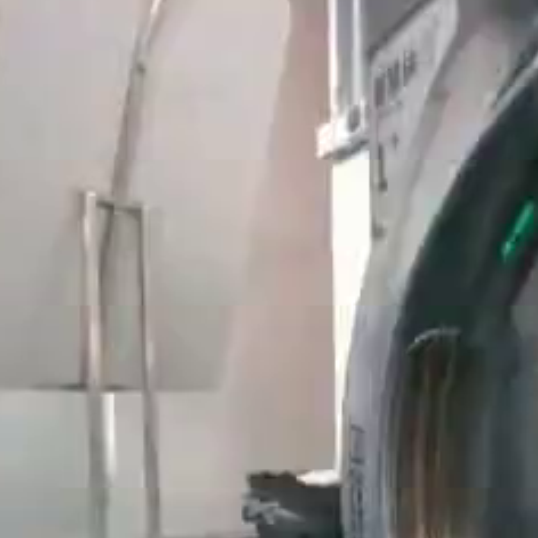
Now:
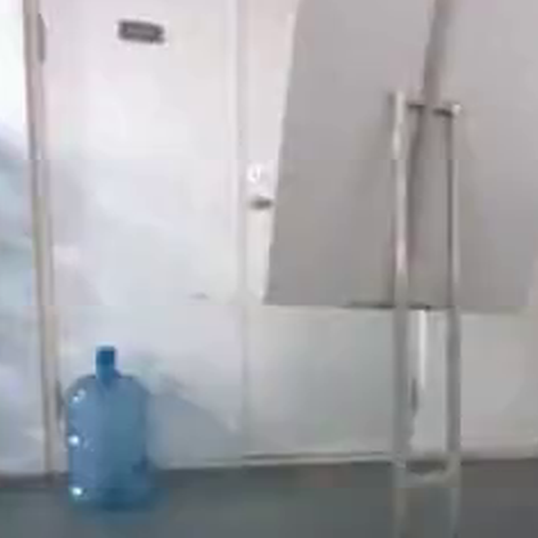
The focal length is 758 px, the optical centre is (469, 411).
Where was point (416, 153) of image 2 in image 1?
[106, 248]
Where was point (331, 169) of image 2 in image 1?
[20, 259]
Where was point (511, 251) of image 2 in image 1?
[202, 337]
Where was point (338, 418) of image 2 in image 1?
[13, 518]
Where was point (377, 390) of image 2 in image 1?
[59, 485]
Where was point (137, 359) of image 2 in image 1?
out of view
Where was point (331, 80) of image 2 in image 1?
[19, 179]
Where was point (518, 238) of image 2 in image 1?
[208, 325]
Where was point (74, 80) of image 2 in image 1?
out of view
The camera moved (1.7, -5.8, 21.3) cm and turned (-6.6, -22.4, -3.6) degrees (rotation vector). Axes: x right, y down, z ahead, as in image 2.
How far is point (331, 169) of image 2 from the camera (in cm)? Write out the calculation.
Same point in image 1: (20, 259)
Lens distortion: too large to triangulate
Estimated depth ≈ 123.1 cm
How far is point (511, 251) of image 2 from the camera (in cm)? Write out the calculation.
Same point in image 1: (202, 337)
Lens distortion: small
Corrected for the turn = (202, 337) rotated by (6.6, 22.4, 3.6) degrees = (514, 246)
Parallax in y = 246 − 251 = -5 px, too small to triangulate
Estimated depth ≈ 144.1 cm
